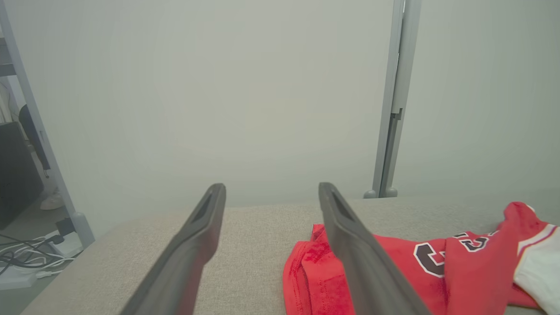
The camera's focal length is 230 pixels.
(1) Camera-to-point (x=75, y=179) range (mm)?
Solution: 687 millimeters
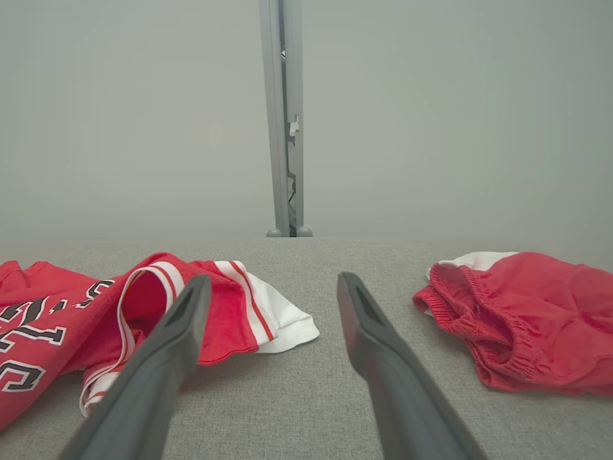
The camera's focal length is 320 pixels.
(2) Camera-to-point (x=255, y=75) range (mm)?
Solution: 653 millimeters
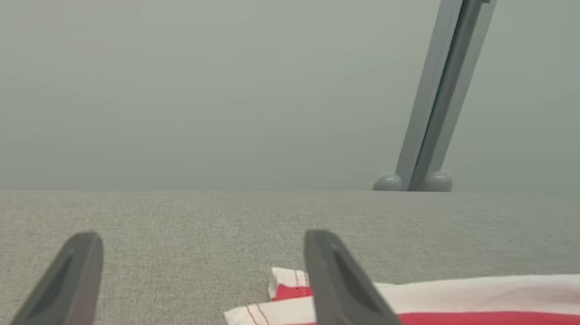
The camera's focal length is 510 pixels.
(3) Camera-to-point (x=565, y=126) range (mm)?
Solution: 776 millimeters
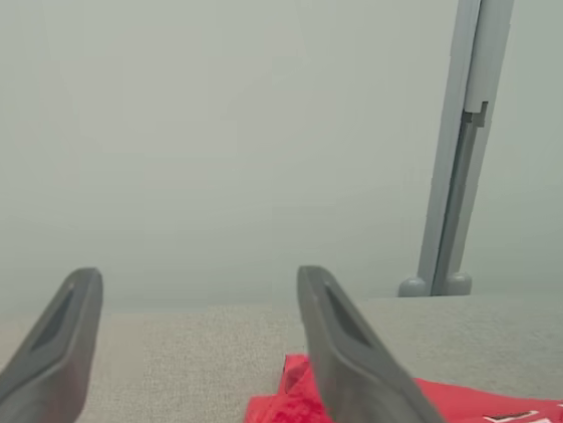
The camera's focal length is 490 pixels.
(4) Camera-to-point (x=7, y=128) range (mm)?
Solution: 614 millimeters
